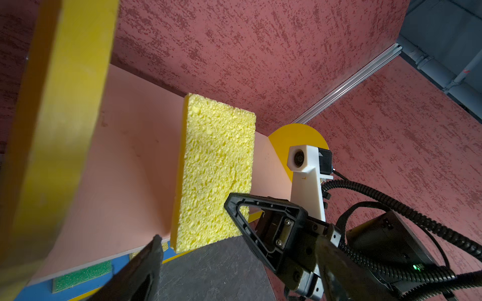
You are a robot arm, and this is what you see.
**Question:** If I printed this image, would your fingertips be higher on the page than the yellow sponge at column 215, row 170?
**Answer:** no

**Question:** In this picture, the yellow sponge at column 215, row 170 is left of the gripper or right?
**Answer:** left

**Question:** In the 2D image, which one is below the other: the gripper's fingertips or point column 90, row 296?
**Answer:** point column 90, row 296

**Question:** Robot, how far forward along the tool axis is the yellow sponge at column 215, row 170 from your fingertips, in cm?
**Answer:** about 6.8 cm

